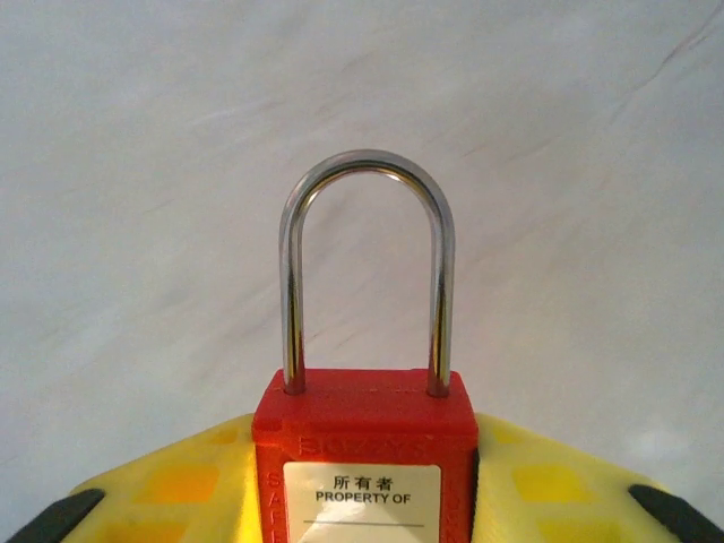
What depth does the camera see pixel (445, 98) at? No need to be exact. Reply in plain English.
Around 113 mm.
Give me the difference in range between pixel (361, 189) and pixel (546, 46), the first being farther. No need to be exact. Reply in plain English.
by 24 mm
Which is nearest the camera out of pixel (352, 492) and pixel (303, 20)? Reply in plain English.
Pixel (352, 492) is closer.
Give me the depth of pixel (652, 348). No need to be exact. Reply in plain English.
Approximately 113 mm.
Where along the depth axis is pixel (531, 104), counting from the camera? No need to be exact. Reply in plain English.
107 mm, roughly.
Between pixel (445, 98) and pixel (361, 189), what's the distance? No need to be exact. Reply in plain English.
Best guess: 33 mm.
